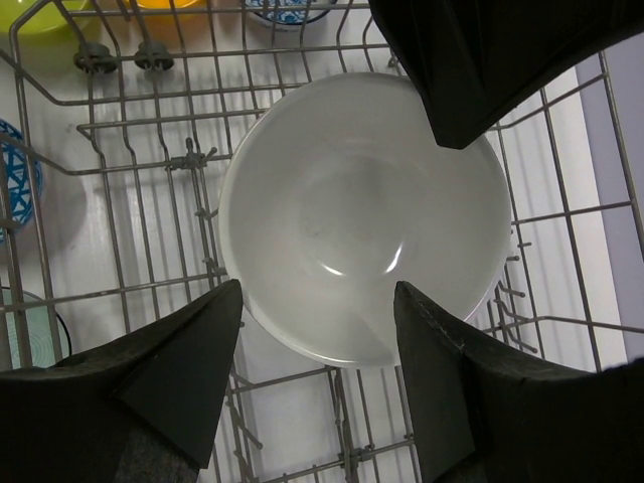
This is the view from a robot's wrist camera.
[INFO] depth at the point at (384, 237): 7.6 inches
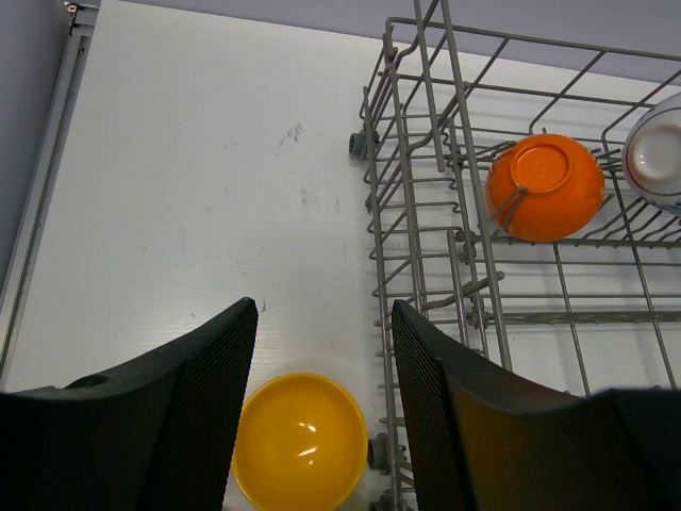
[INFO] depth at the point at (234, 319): 4.8 inches
